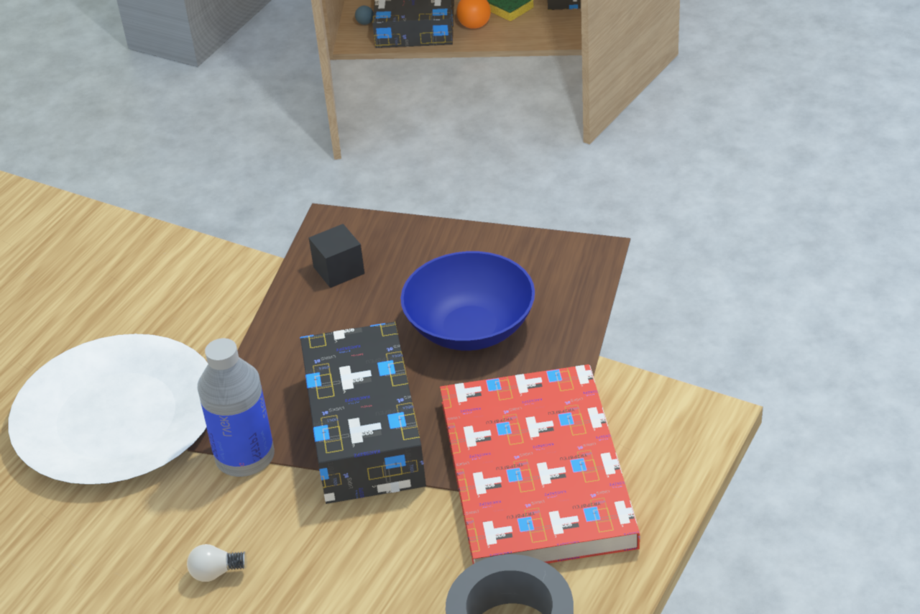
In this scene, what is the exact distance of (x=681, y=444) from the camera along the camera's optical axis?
159.4cm

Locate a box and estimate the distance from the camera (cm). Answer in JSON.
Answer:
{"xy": [362, 413], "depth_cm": 156.6}

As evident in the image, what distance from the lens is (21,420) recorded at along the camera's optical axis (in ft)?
5.428

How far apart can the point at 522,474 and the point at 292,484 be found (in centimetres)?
23.1

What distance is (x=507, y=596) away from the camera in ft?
4.772

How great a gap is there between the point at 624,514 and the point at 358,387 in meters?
0.295

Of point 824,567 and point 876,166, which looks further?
point 876,166

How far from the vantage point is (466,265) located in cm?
176.4

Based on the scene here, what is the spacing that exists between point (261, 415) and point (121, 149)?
65.25 inches

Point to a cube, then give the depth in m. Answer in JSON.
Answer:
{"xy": [336, 255], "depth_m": 1.777}

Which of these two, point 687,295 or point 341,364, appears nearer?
point 341,364

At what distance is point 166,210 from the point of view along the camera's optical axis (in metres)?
2.952

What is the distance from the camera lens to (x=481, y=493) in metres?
1.528

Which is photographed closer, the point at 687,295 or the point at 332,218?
the point at 332,218

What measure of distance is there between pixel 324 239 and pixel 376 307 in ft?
0.325

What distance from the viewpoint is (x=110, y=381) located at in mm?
1705

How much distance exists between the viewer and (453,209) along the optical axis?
2.898 m

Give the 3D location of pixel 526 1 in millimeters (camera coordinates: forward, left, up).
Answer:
(3336, -138, 637)

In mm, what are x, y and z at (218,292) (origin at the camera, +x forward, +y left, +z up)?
(1812, 274, 17)
